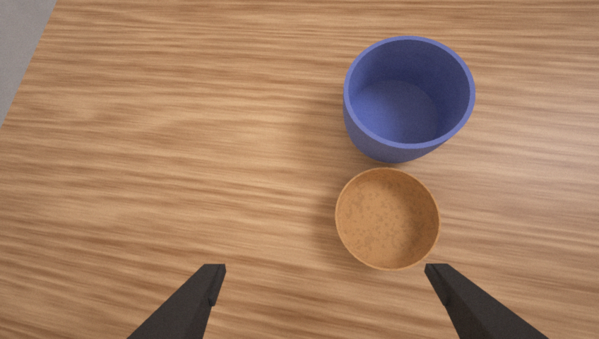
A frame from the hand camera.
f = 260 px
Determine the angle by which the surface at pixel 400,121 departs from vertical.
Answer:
90°
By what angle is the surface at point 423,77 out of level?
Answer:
84°
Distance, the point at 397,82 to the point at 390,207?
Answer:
9.2 centimeters
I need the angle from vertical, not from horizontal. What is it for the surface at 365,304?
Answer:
90°
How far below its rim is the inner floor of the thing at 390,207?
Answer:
1.6 centimeters
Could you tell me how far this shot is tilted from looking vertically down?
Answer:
16°
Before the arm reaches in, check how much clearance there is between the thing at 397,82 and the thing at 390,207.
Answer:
0.6 centimeters
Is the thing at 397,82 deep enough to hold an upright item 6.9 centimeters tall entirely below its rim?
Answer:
No
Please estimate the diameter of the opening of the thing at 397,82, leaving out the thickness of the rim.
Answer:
6.7 centimeters
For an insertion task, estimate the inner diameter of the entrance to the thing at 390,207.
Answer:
5.9 centimeters
